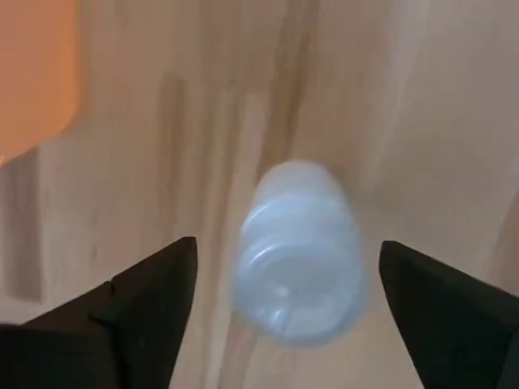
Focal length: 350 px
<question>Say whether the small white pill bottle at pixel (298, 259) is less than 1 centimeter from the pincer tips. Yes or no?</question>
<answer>no</answer>
